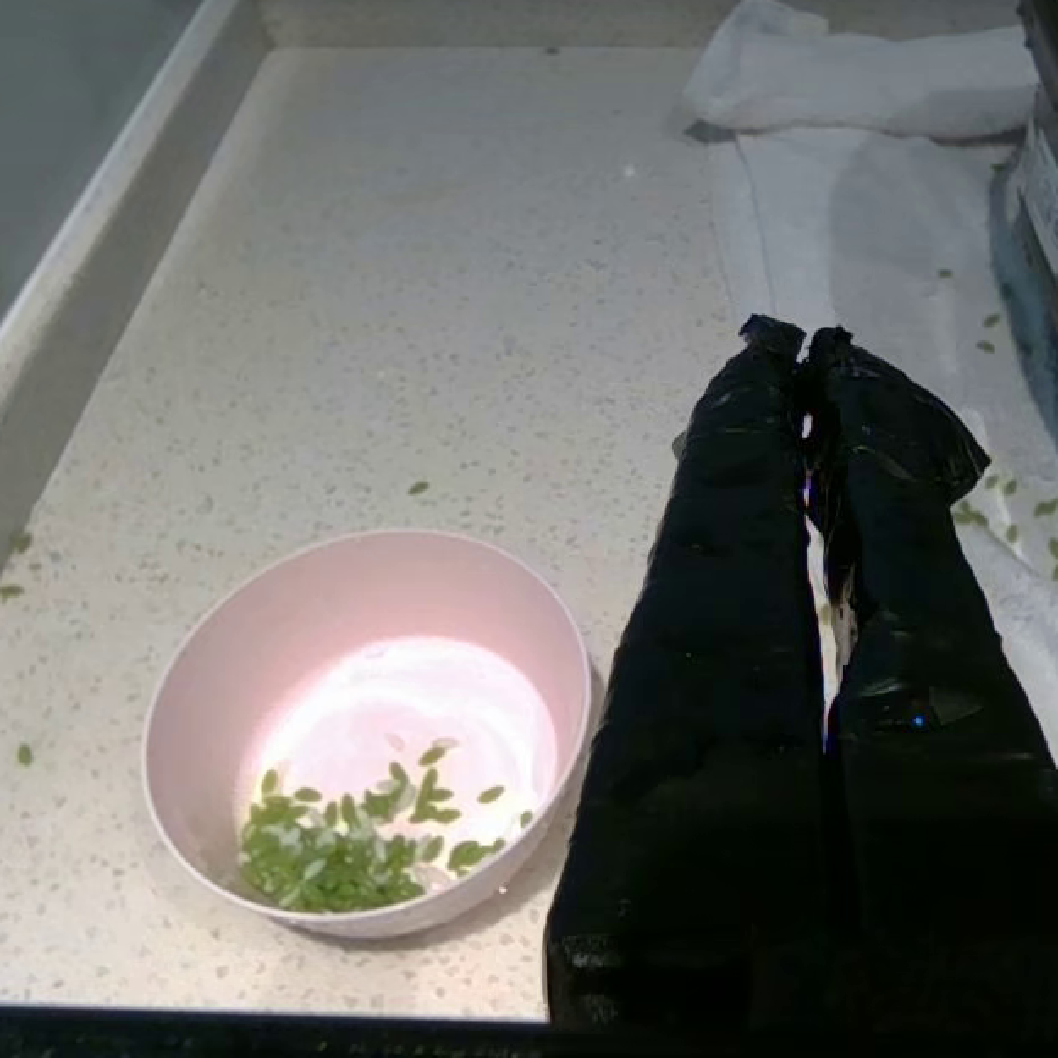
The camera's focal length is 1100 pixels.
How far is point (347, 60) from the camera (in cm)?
61.8
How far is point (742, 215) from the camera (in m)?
0.518
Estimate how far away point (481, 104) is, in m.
0.590
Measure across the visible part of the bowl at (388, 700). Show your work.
True size: about 11.8 cm
Edge pixels: (254, 912), (488, 543)
Size in pixels = sqrt((488 - 254)^2 + (912 - 543)^2) = 437 px
